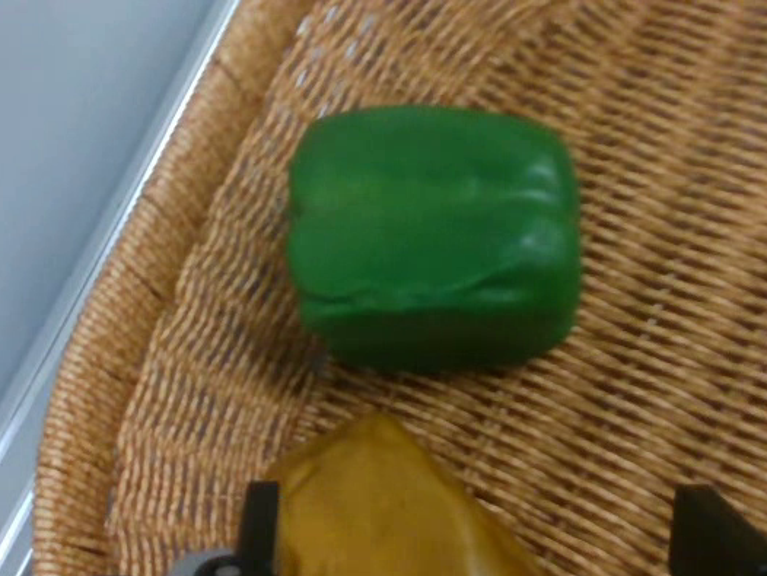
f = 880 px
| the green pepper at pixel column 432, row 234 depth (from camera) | 23 cm. |
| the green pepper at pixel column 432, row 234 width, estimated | 8 cm. |
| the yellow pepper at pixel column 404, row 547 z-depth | 22 cm. |
